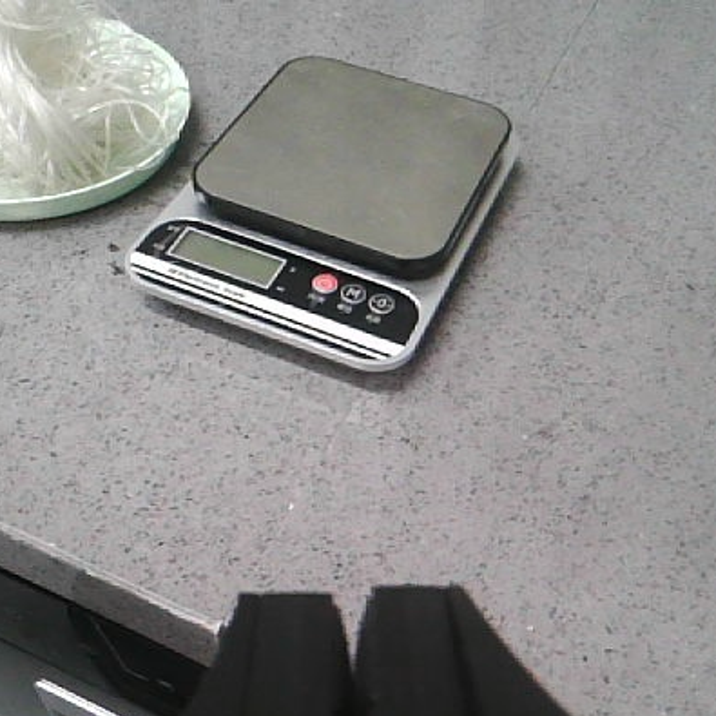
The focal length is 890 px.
The width across the scale at (323,227) works out to 142 mm.
The camera is separated from the scale at (323,227) by 427 mm.
